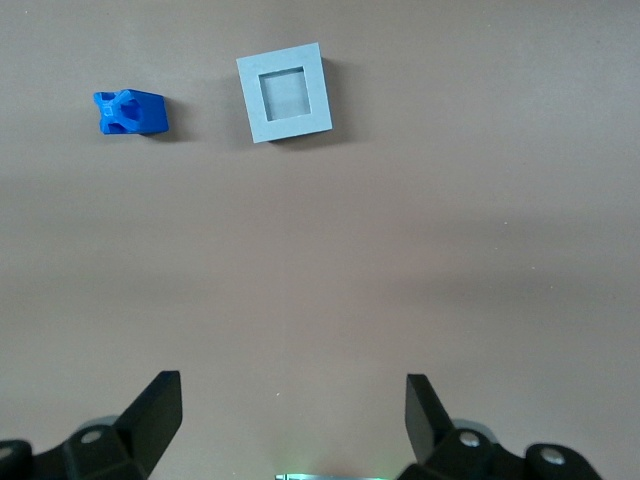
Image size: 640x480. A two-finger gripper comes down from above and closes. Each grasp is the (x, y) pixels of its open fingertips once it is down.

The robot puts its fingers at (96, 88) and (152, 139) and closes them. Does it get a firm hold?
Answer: Yes

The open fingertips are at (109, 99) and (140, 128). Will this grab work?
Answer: No

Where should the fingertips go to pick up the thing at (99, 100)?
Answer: [[98, 90], [153, 134]]

